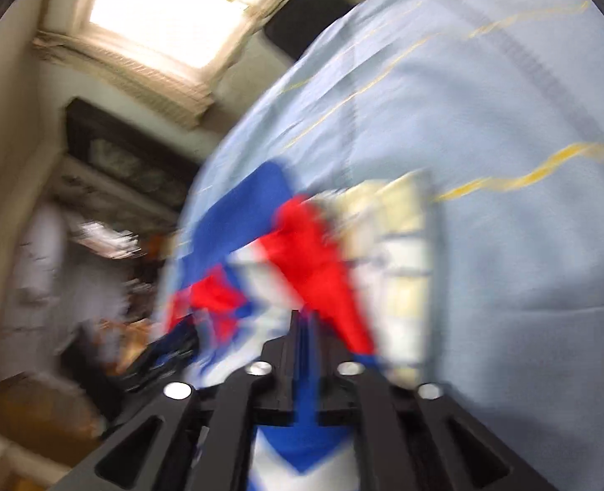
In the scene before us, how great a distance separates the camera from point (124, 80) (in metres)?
0.945

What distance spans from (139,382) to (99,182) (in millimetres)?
2399

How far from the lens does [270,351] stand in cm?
9.2

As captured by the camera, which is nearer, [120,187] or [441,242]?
[441,242]

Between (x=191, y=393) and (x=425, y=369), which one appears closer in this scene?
(x=191, y=393)

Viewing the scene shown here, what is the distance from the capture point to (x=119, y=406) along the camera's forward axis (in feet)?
0.486

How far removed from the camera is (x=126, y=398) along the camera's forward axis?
0.156 m

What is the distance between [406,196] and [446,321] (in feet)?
0.200

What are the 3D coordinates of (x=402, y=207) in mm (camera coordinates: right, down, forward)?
(48, -18, 115)

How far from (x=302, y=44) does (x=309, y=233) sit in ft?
3.976

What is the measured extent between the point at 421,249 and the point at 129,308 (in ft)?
14.508

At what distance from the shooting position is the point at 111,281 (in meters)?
3.460

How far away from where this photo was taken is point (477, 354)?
0.070 meters

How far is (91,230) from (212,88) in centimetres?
293.8

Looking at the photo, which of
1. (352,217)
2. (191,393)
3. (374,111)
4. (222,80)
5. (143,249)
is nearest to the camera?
(191,393)

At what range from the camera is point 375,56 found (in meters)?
0.207

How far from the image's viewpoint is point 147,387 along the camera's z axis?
0.553 ft

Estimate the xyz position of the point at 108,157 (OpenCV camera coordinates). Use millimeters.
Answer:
(-1486, -688, 1474)

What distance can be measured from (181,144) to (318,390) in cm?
194.0

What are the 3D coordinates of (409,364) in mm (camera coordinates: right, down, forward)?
(43, 47, 88)

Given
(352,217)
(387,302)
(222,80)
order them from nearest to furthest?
(387,302), (352,217), (222,80)

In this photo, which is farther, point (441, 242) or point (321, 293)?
point (321, 293)

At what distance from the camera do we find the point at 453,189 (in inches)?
4.04
